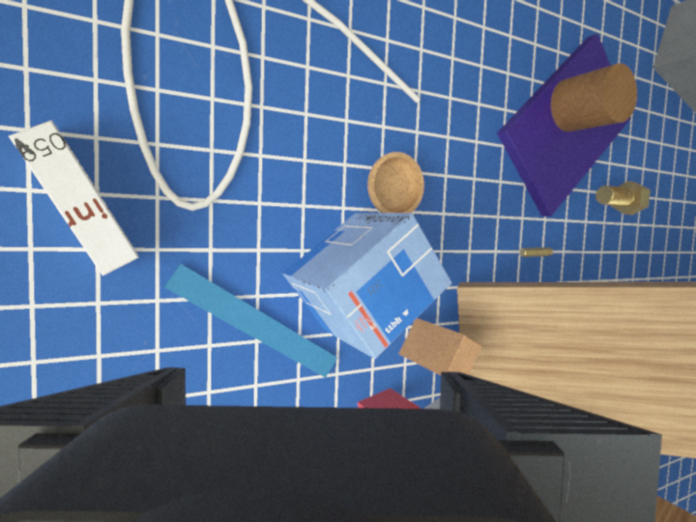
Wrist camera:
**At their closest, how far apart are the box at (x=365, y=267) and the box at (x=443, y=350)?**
5.0 cm

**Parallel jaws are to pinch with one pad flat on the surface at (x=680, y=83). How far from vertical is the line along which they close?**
90 deg

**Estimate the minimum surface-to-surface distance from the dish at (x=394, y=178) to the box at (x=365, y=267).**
1.3 cm

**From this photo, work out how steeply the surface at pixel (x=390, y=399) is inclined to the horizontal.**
90 deg

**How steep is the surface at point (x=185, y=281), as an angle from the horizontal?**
0 deg

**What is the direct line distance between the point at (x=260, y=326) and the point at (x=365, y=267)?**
9.7 cm

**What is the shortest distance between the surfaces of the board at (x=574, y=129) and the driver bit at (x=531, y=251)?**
3.1 cm

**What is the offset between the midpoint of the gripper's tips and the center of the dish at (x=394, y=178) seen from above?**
16.0 cm

